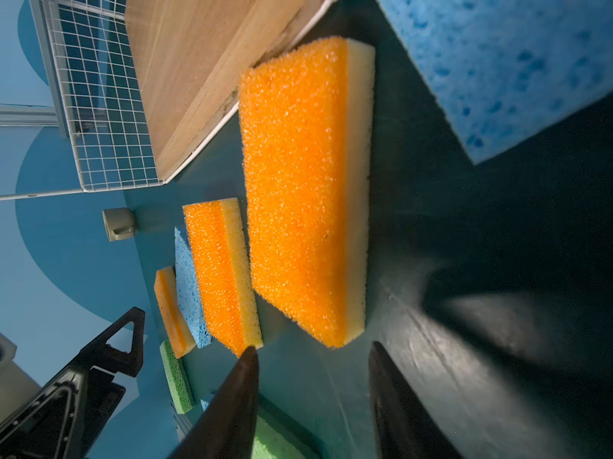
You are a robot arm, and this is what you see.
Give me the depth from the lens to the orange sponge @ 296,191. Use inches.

4.3in.

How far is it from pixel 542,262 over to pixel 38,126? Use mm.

936mm.

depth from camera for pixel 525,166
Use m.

0.070m.

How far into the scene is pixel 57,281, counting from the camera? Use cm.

60.7cm.

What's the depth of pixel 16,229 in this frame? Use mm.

579mm.

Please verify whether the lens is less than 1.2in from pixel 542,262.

Nope.

